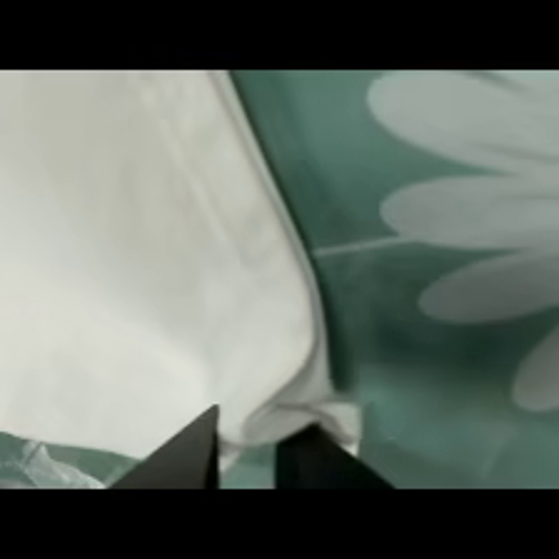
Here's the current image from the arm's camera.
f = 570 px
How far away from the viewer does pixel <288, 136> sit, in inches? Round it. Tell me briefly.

Depth: 4 inches.

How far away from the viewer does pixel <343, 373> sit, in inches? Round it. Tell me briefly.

Depth: 6 inches.

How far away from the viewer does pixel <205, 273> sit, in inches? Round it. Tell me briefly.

Depth: 6 inches.

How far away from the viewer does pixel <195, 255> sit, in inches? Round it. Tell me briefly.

Depth: 6 inches.

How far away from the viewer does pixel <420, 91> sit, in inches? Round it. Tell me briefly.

Depth: 4 inches.

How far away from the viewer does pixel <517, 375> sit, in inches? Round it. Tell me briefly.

Depth: 5 inches.

